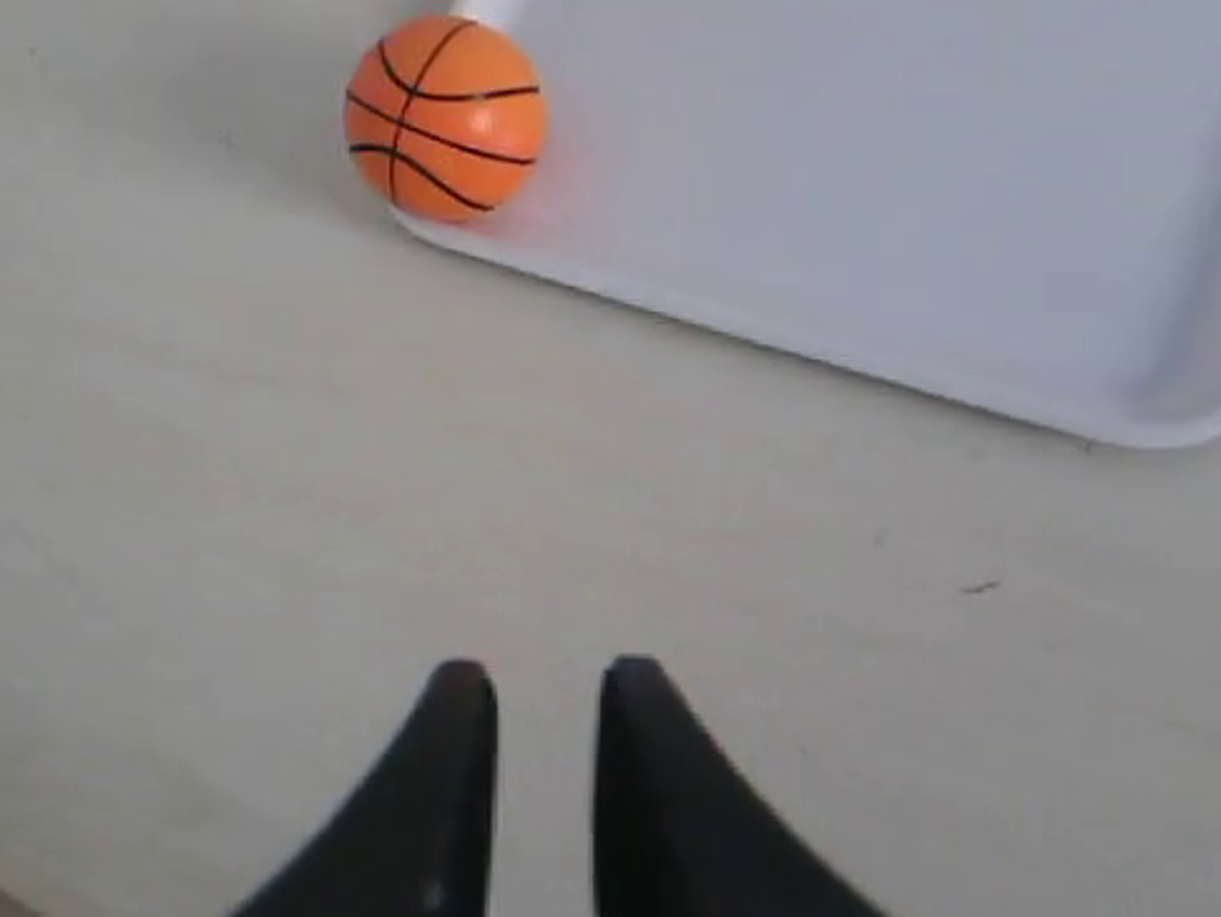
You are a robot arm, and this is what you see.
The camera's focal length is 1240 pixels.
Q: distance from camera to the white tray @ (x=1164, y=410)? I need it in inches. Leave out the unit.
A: 12
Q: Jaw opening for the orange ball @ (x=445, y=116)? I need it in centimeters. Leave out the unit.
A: 6
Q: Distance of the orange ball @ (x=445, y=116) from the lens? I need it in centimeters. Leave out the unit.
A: 34
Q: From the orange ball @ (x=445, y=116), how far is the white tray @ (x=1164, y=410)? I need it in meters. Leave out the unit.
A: 0.20
